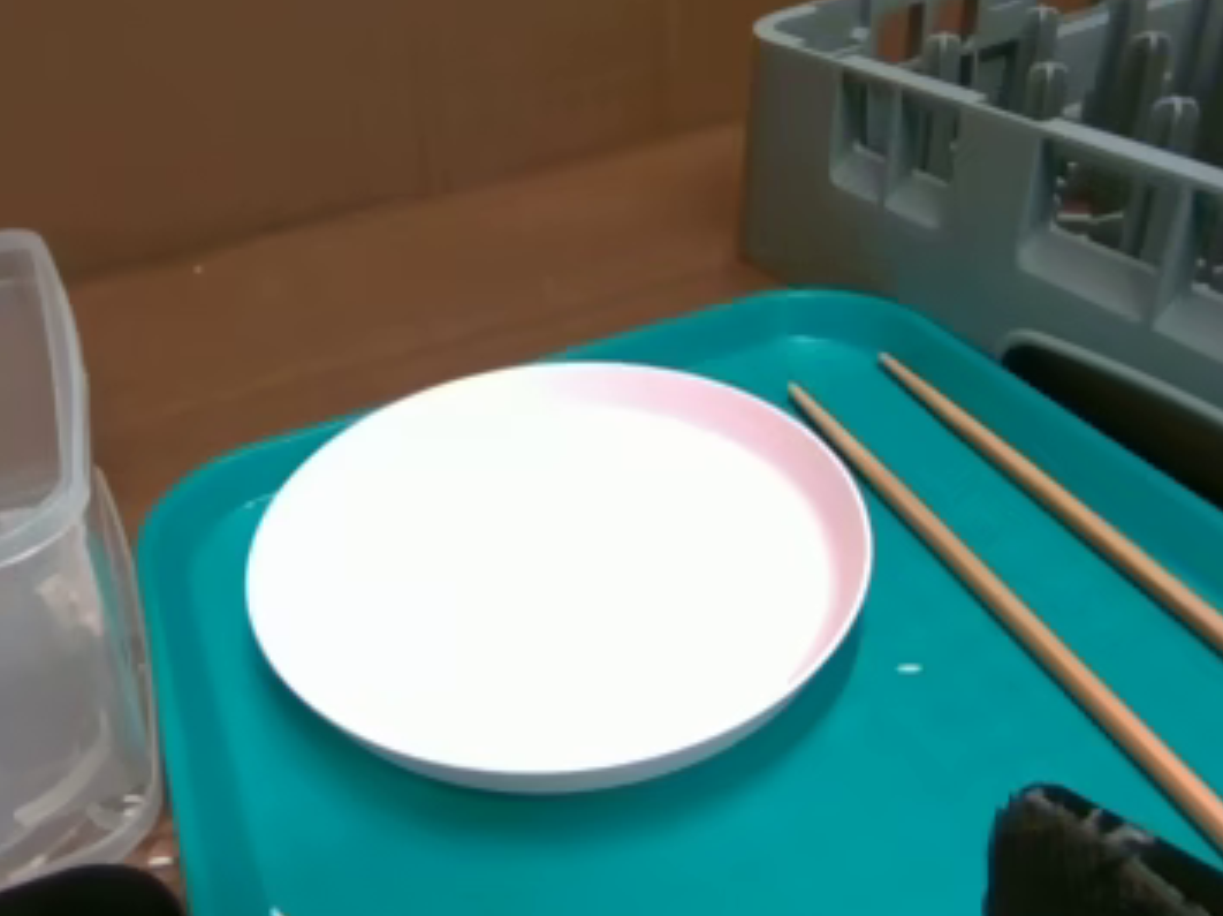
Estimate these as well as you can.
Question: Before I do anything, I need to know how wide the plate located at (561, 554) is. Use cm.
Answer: Approx. 18.4 cm

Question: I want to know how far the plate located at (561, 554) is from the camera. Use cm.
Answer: Approx. 35.0 cm

